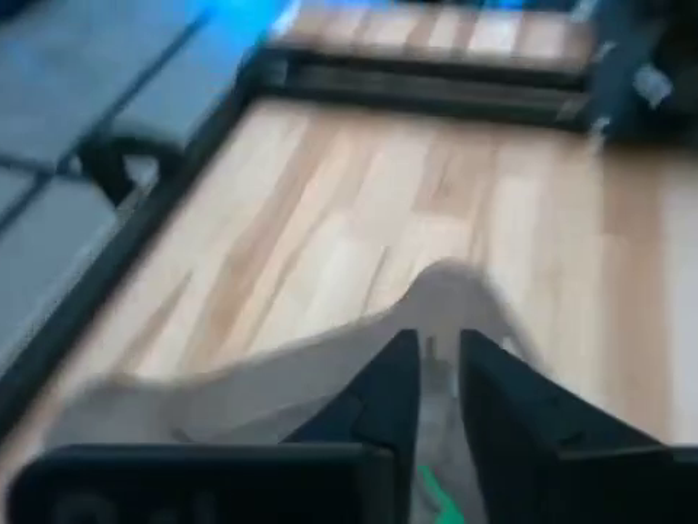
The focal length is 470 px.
Q: Looking at this photo, what's the depth of the spot at pixel (393, 370)?
(A) 24 inches
(B) 12 inches
(C) 3 inches
(D) 6 inches
A: C
Q: Looking at this photo, what's the depth of the spot at pixel (388, 335)?
(A) 10 inches
(B) 5 inches
(C) 3 inches
(D) 17 inches
A: A
Q: Looking at this photo, what's the depth of the spot at pixel (688, 60)?
(A) 2 inches
(B) 7 inches
(C) 4 inches
(D) 12 inches
A: D
Q: Looking at this photo, what's the depth of the spot at pixel (372, 376)?
(A) 5 inches
(B) 3 inches
(C) 2 inches
(D) 1 inch
A: B
Q: Looking at this photo, what's the depth of the spot at pixel (66, 300)?
(A) 13 inches
(B) 30 inches
(C) 46 inches
(D) 20 inches
A: A
Q: Looking at this photo, what's the depth of the spot at pixel (309, 76)?
(A) 50 inches
(B) 30 inches
(C) 18 inches
A: C
